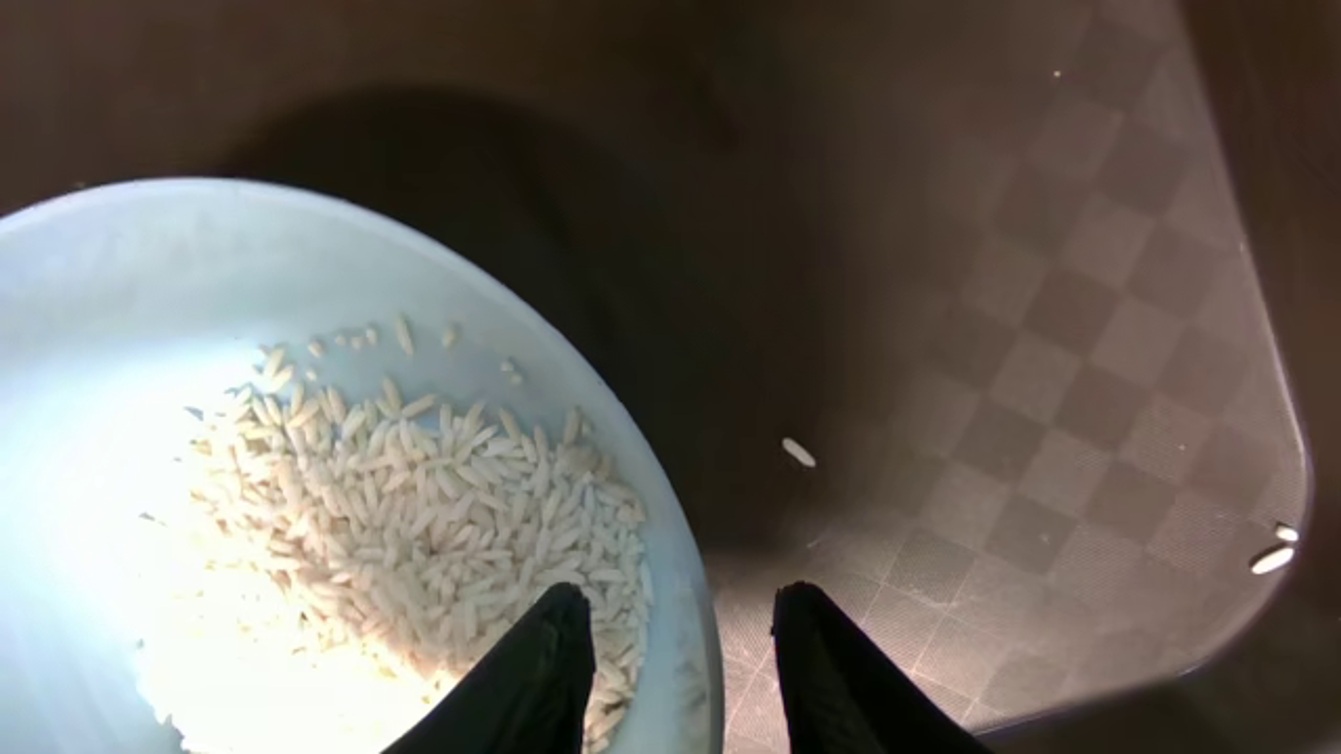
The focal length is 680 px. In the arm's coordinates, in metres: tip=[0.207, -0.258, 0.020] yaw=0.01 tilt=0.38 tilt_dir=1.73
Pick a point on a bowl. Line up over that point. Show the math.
Bowl: pixel (164, 273)
Going straight down, the gripper lands at: (673, 586)
Offset right in the picture ≈ -0.071 m
Offset up in the picture ≈ 0.048 m
Picture right, in the arm's axes = (cos(yaw), sin(yaw)) = (cos(0.01), sin(0.01)) = (1.000, 0.010)
Picture up, in the arm's axes = (-sin(yaw), cos(yaw)) = (-0.010, 1.000)
Move = offset right × picture right + offset up × picture up = -0.071 × (1.000, 0.010) + 0.048 × (-0.010, 1.000) = (-0.071, 0.047) m
Target = tip + move = (0.207, -0.258) + (-0.071, 0.047) = (0.136, -0.211) m
Distance to move = √((-0.071)² + 0.047²) = 0.085 m
Already lined up (within 0.02 m)? 0.085 ≥ 0.02, so no
